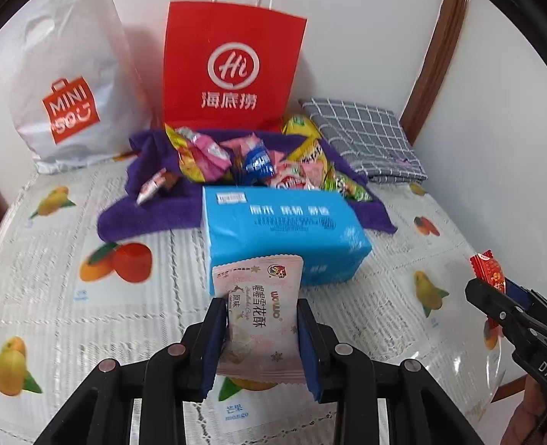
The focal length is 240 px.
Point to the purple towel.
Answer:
(141, 217)

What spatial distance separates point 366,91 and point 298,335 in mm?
645

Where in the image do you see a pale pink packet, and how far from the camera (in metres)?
(259, 316), 0.103 metres

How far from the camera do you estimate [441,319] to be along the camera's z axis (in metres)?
0.227

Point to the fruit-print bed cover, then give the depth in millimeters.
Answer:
[72, 305], 146 millimeters

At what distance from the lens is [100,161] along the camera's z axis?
31.2 centimetres

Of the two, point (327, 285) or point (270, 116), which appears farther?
point (270, 116)

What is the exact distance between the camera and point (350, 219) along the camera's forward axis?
22.6 centimetres

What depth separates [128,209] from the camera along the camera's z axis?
0.669 feet

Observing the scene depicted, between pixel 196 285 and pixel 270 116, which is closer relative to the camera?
pixel 196 285

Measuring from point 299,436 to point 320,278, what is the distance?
0.482 ft

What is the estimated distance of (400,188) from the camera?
47.4cm

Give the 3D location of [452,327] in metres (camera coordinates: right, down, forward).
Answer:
(0.240, 0.128, 0.220)

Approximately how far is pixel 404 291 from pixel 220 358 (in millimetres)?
243

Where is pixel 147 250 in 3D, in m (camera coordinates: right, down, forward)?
(-0.128, 0.026, 0.215)

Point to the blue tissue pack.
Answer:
(282, 232)

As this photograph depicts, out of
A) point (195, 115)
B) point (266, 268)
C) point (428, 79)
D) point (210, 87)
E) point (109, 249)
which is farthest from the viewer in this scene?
point (428, 79)

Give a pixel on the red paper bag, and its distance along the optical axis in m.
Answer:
(232, 67), 0.318 m

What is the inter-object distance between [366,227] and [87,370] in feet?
1.195

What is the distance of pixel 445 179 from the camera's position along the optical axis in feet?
1.844

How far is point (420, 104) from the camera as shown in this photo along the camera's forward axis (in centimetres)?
55.9

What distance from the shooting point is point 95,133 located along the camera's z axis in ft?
0.883
